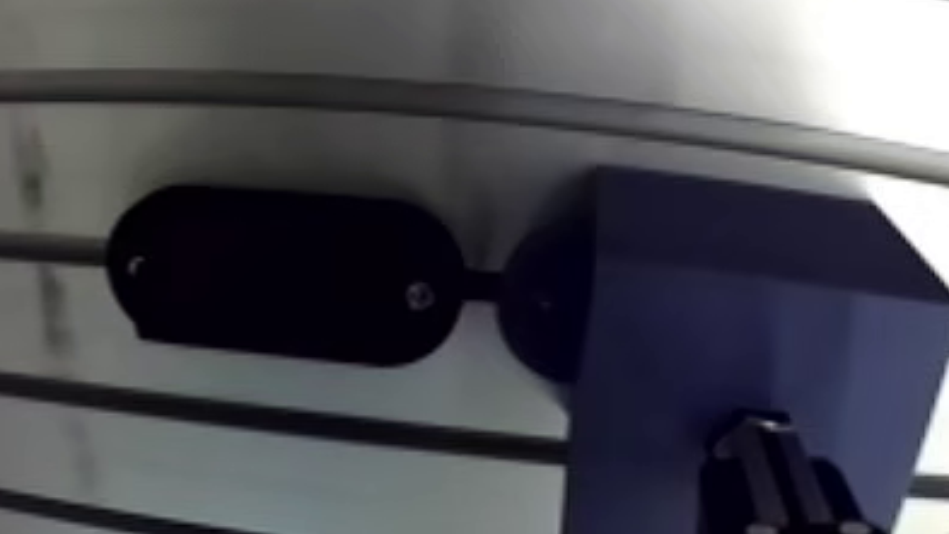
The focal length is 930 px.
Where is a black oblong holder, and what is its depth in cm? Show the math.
Pixel: (283, 274)
Endpoints: (289, 356), (304, 192)
Size in the image = sqrt((304 - 289)^2 + (356 - 192)^2) = 165 px
True size ≈ 4.4 cm
Depth = focal length * true size / size in the image = 930 * 4.4 / 165 = 24.8 cm
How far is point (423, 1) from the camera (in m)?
0.213
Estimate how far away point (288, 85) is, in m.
0.228
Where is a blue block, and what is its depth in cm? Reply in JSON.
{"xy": [742, 351], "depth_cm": 18.0}
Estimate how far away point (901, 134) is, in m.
0.227
